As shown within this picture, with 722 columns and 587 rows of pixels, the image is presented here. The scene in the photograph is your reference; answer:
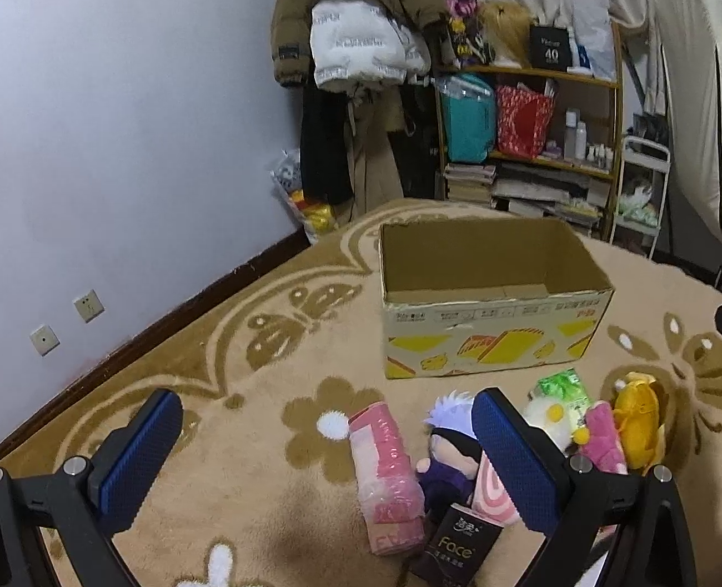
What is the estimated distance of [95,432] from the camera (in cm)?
30.9

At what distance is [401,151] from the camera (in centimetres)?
126.3

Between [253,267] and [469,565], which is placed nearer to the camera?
[469,565]

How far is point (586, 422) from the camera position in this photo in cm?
25.5

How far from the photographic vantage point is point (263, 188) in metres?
1.316

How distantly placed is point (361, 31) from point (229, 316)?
0.882 meters

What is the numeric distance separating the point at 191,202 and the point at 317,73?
2.058 feet

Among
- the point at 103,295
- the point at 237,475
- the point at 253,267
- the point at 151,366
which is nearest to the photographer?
the point at 237,475

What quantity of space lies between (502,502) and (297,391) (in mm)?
239

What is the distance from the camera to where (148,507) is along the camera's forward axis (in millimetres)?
239

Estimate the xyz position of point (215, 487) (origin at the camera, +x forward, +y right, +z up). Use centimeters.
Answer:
(26.4, -13.2, -18.4)

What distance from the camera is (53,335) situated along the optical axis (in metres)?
0.777

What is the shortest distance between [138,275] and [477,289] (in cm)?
107.5

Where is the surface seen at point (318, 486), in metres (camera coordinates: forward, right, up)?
(0.268, -0.034, -0.171)

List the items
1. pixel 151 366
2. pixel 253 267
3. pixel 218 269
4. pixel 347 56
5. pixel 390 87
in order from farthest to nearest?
1. pixel 253 267
2. pixel 218 269
3. pixel 390 87
4. pixel 347 56
5. pixel 151 366

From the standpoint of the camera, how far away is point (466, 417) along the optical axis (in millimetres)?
267

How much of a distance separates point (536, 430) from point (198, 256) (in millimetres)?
1294

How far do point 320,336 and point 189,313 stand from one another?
3.229ft

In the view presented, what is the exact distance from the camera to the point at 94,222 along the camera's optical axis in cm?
82.0

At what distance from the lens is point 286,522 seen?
242 mm

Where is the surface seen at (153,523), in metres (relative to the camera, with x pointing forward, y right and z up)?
(0.226, -0.190, -0.222)

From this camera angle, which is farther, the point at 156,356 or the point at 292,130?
the point at 292,130

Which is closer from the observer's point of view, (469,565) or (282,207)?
(469,565)
